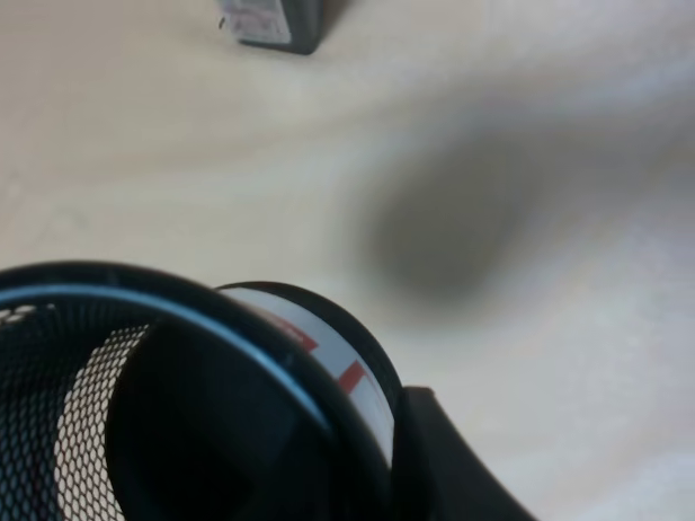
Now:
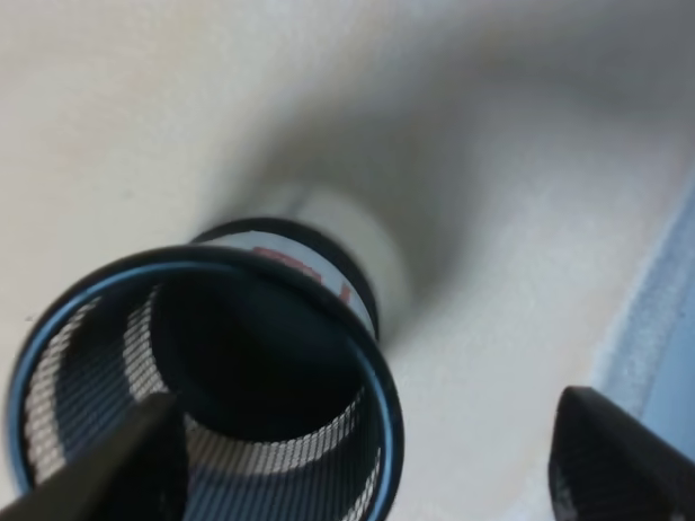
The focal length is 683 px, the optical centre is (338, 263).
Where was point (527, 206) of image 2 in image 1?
out of view
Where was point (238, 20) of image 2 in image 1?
[666, 459]
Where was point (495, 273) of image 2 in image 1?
out of view
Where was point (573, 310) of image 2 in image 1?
out of view
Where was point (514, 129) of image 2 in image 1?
out of view
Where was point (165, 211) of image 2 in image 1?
out of view
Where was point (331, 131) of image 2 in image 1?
out of view
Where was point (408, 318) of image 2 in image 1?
out of view
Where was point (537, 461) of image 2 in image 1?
out of view
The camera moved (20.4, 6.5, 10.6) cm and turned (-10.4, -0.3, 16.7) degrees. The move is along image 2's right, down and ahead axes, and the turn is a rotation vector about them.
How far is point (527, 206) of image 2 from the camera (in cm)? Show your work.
Match in image 1: out of view, so can't triangulate
Depth ≈ 24.2 cm
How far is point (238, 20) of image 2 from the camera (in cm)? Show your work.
Match in image 1: (666, 459)
Lens distortion: small
Corrected for the turn = (666, 459) rotated by (10.4, 0.3, -16.7) degrees = (687, 233)
Shift in x = 687 - 238 = 449 px
Pixels from centre = 687 - 338 = 349 px
Depth = (focal length * move right - pixels from centre * move ahead) / shift = (683 * 20.4 - 349 * 10.6) / 449 = (13933.2 - 3699.4) / 449 = 10233.8 / 449 = 22.8 cm
